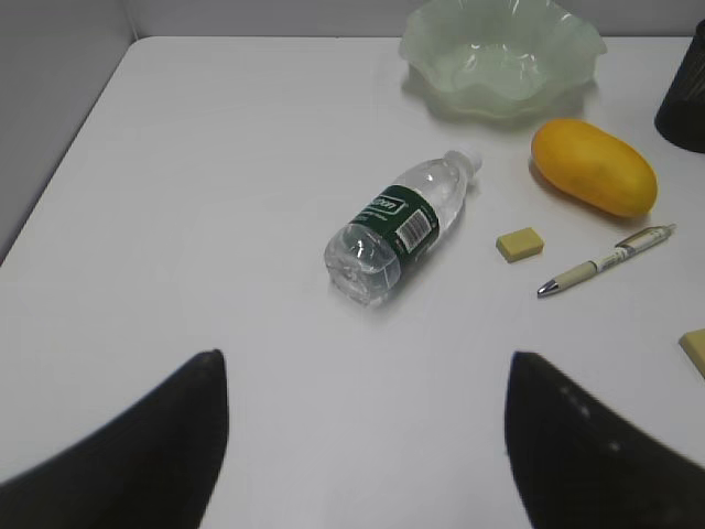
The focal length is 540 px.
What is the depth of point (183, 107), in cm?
60.3
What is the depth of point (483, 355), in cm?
39.0
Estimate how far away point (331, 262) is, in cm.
41.7
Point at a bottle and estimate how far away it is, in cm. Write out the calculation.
Pixel: (398, 226)
Endpoints: (376, 197), (432, 248)
Size in pixels = sqrt((432 - 376)^2 + (248 - 197)^2) = 76 px
Real size ≈ 5.9 cm
Depth = focal length * real size / size in pixels = 540 * 5.9 / 76 = 41.9 cm
